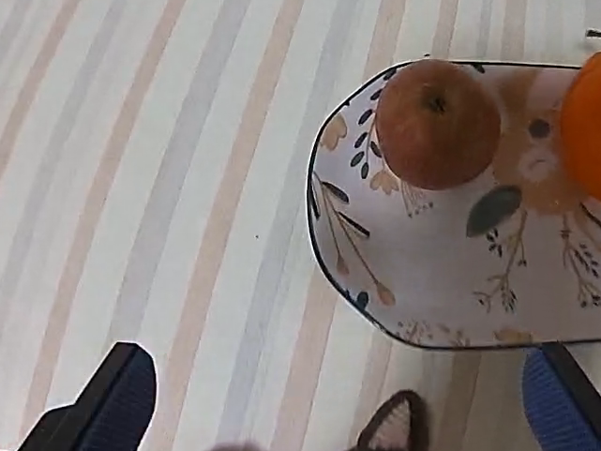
Input: Moving the apple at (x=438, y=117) away from the photo's centre by pulling: which side is the puller on, right or left?
Output: right
Input: Measuring x from the photo's centre, increasing to the left, is the floral plate at (x=511, y=257)'s horizontal error negative or positive?
Output: negative
